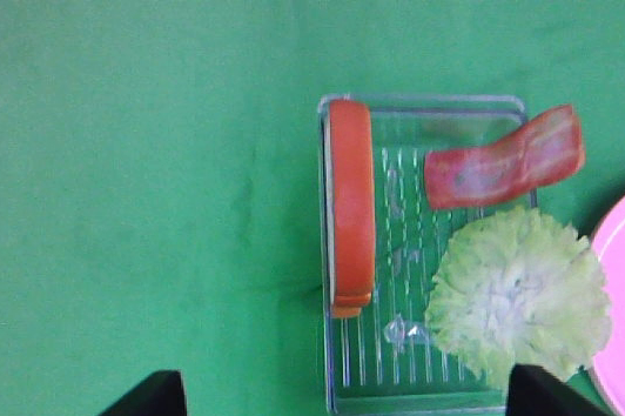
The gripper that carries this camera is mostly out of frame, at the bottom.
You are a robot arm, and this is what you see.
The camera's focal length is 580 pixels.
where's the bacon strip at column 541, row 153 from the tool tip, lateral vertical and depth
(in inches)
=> right: 4.8; up: 0.2; forward: 9.7
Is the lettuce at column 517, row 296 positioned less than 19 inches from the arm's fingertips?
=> yes
